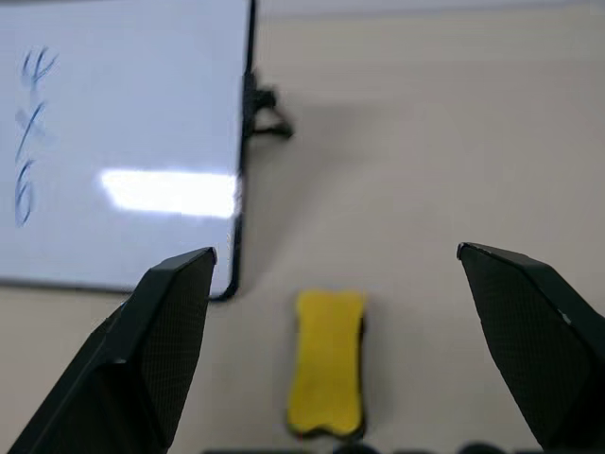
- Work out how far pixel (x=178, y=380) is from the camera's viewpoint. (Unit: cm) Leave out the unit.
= 7.5
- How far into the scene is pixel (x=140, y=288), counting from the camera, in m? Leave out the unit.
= 0.073
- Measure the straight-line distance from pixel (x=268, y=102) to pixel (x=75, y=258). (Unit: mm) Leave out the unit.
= 163
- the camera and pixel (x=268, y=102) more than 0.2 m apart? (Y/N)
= Y
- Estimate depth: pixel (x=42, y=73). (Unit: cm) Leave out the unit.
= 25.2
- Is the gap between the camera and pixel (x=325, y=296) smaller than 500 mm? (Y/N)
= Y
